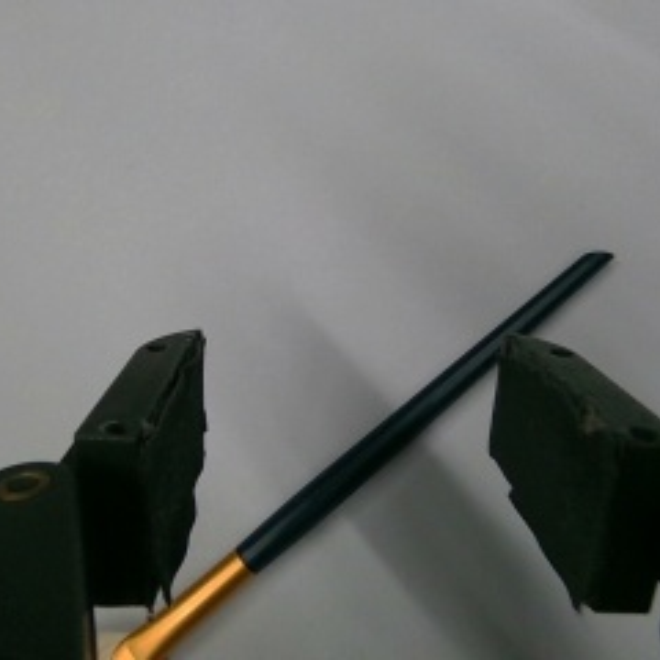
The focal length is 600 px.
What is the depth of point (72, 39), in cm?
19.9
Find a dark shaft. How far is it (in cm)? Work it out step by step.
Location: (314, 501)
Edge pixels: (245, 559), (609, 256)
Apparent size = √((609 − 245)² + (559 − 256)²) = 474 px
Real size ≈ 10.8 cm
Distance = focal length × real size ÷ apparent size = 600 × 10.8 ÷ 474 = 13.7 cm
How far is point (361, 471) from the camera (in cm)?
13.4
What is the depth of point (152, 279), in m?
0.163
